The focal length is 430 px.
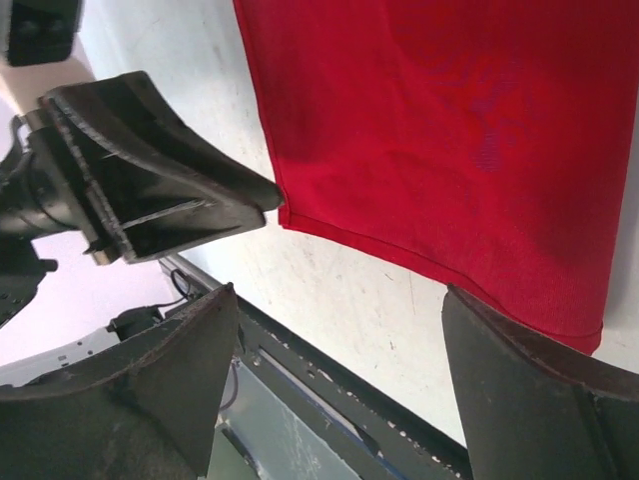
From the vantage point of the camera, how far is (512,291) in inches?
7.28

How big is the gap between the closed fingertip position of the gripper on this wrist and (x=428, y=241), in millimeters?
86

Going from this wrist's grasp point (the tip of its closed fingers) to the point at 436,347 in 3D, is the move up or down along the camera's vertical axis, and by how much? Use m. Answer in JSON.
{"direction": "down", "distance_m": 0.047}

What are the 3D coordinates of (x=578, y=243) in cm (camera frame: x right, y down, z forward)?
(9.5, 0.1, 15.1)

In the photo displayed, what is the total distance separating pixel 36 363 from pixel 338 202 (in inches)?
17.89

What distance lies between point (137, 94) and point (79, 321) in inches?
29.39

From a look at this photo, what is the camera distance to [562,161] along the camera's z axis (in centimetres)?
14.5

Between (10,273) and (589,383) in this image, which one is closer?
(589,383)

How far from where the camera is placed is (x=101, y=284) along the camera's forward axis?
87.5cm

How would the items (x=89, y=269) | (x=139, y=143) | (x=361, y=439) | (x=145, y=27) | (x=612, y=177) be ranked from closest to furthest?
(x=612, y=177) < (x=139, y=143) < (x=361, y=439) < (x=145, y=27) < (x=89, y=269)

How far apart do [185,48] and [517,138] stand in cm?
32.1

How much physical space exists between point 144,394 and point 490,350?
0.07 metres

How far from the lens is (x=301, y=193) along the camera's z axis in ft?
1.01

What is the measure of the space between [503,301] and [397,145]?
8.9 cm

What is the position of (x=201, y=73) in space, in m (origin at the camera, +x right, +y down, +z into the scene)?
(-0.101, -0.142, 0.373)

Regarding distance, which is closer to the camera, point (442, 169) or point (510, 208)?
point (510, 208)

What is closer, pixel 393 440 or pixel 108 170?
pixel 108 170

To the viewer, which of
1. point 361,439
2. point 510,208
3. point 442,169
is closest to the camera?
point 510,208

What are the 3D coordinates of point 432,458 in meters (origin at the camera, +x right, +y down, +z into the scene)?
(0.083, 0.159, 0.308)

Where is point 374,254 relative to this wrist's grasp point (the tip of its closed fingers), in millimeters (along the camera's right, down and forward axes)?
(27, -8, 112)

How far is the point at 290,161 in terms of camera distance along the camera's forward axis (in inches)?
11.85

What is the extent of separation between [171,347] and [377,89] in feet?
0.52

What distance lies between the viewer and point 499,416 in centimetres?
9.2

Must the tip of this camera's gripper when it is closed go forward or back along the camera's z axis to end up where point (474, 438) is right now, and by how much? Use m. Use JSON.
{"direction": "back", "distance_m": 0.040}

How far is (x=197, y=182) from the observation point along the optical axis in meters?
0.23

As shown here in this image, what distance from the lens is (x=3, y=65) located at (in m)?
0.23

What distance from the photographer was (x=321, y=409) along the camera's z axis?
1.501 feet
